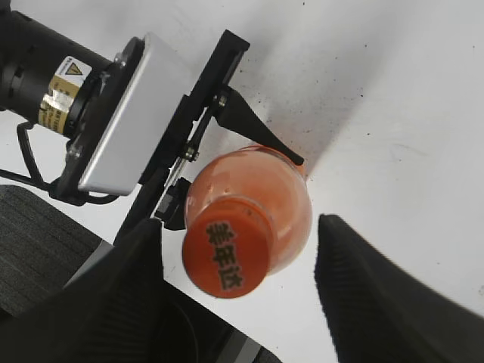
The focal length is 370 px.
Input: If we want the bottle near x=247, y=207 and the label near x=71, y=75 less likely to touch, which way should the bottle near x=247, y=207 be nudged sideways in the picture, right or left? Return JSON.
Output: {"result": "right"}
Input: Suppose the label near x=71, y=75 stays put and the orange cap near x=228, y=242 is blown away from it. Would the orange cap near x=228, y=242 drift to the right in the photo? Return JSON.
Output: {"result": "yes"}
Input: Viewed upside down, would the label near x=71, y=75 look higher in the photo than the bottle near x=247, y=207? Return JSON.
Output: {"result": "no"}
